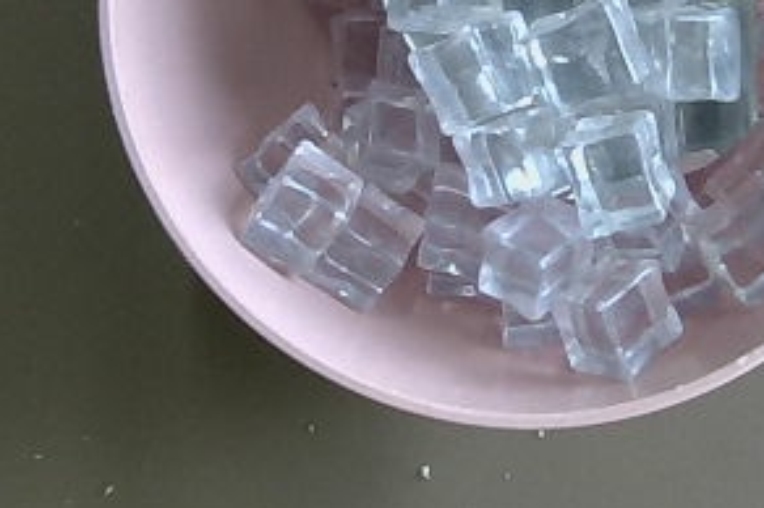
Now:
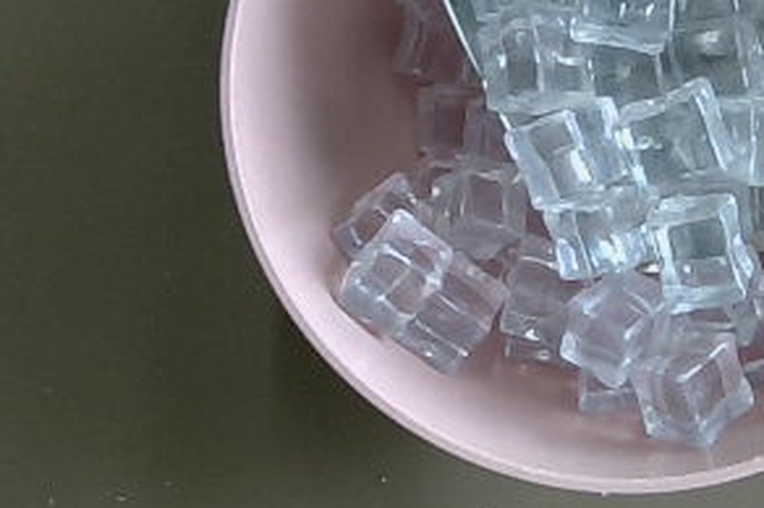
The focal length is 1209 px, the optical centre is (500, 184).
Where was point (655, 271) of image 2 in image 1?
[570, 195]
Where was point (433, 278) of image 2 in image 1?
[341, 212]
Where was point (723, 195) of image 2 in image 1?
[641, 111]
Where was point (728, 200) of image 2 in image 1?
[646, 116]
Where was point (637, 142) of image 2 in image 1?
[548, 59]
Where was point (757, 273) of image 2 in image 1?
[681, 195]
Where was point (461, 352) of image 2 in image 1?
[376, 289]
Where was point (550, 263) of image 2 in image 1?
[464, 191]
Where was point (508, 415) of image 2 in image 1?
[427, 353]
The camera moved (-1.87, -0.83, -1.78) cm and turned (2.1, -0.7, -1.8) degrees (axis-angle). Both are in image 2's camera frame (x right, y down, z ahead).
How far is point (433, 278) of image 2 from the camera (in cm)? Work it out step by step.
Same point in image 1: (341, 212)
Lens distortion: small
Corrected for the turn = (341, 212) rotated by (-2.1, 0.7, 1.8) degrees = (354, 252)
Parallax in x = 354 - 433 = -79 px
Pixels from centre = 354 - 500 = -146 px
Depth = (focal length * move right - pixels from centre * move ahead) / parallax = (1209 * (-1.87) - (-146) * (-1.78)) / (-79) = (-2260.83 - 259.88) / (-79) = -2520.71 / (-79) = 31.9 cm
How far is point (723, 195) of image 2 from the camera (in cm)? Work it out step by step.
Same point in image 1: (641, 111)
Lens distortion: small
Corrected for the turn = (641, 111) rotated by (-2.1, 0.7, 1.8) degrees = (657, 160)
Parallax in x = 657 - 723 = -66 px
Pixels from centre = 657 - 500 = 157 px
Depth = (focal length * move right - pixels from centre * move ahead) / parallax = (1209 * (-1.87) - 157 * (-1.78)) / (-66) = (-2260.83 - (-279.46)) / (-66) = -1981.37 / (-66) = 30.0 cm
